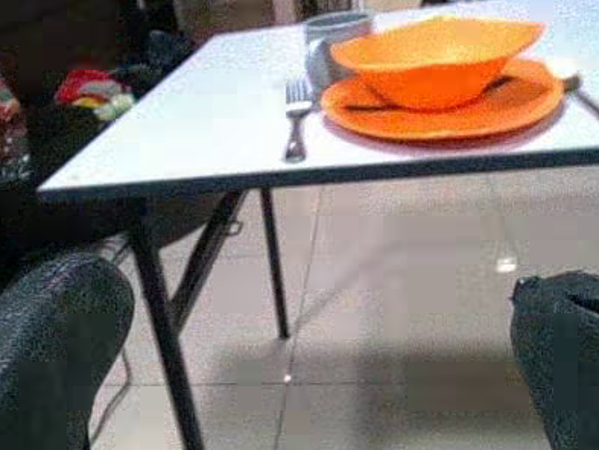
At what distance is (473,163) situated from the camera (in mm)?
513

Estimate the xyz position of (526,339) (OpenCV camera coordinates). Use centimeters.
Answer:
(3.5, 1.8, 9.7)

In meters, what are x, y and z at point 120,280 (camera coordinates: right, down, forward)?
(-0.029, 0.009, 0.099)

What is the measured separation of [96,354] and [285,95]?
667mm

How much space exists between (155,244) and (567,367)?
63.2 cm

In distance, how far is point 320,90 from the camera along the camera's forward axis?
0.698 m

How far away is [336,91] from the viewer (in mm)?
655

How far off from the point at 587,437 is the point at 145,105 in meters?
0.754

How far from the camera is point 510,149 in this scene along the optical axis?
51.5 cm

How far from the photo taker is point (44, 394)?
70 mm

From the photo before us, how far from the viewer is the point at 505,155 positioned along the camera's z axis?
509 millimetres

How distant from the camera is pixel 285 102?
0.708 metres

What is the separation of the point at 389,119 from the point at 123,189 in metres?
0.255

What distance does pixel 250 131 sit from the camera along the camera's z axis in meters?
0.640

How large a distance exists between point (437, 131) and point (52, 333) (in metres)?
0.498

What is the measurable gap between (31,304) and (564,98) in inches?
24.15

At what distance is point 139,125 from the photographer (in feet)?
2.331

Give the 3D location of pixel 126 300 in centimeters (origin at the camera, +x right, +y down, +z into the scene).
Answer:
(-2.9, 1.3, 10.3)
